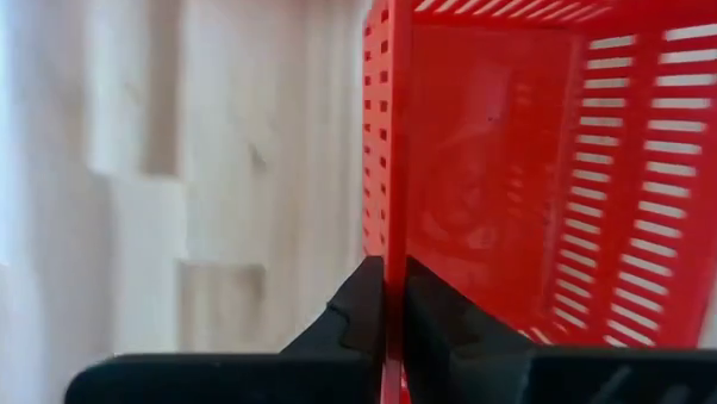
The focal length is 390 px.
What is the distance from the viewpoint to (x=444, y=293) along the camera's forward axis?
80mm

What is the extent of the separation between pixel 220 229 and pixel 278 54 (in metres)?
0.087

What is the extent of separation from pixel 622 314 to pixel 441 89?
0.129m

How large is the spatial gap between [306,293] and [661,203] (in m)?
0.159

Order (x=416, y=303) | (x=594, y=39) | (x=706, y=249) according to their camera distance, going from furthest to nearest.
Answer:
(x=594, y=39), (x=706, y=249), (x=416, y=303)

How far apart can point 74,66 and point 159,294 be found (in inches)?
4.60

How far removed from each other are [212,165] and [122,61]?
0.065 m

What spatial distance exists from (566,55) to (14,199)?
275 millimetres

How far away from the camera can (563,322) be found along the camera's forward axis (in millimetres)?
192

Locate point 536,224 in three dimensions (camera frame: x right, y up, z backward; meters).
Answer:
(0.089, -0.011, -0.192)

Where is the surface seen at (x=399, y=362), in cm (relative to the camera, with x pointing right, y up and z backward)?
(1.0, -3.8, -9.0)

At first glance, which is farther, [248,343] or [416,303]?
[248,343]

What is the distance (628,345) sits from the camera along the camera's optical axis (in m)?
0.168

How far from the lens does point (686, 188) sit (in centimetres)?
15.0

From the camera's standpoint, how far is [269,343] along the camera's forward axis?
0.189 m

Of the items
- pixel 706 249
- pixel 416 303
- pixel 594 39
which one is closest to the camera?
pixel 416 303

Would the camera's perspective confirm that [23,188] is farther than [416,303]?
Yes

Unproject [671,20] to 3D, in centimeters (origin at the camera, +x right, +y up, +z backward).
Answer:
(12.3, 7.1, -15.2)

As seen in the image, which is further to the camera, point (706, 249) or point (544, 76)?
point (544, 76)

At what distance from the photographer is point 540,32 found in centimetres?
17.7

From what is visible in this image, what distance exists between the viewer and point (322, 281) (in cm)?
18.6

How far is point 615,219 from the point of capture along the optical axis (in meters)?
0.173

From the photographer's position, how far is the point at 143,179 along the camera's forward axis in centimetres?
18.5
